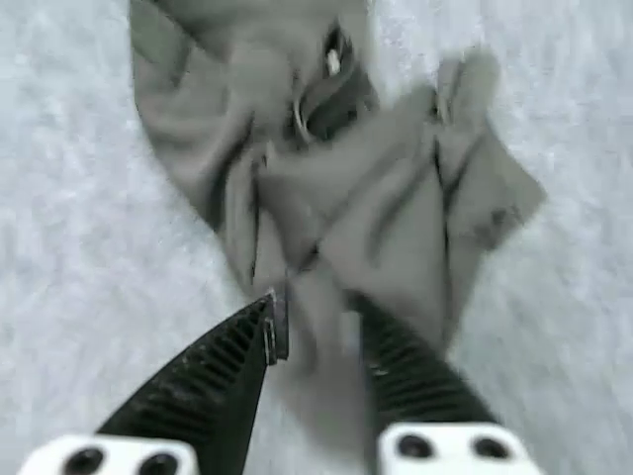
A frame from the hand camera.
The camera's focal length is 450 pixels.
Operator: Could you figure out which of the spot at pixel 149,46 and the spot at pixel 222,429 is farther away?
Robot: spot at pixel 149,46
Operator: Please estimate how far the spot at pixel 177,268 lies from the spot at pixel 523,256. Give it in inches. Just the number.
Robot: 6.5
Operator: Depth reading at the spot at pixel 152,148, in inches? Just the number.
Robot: 7.9
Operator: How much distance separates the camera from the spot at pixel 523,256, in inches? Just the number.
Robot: 8.7
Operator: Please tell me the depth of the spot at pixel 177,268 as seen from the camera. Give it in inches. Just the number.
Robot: 8.0
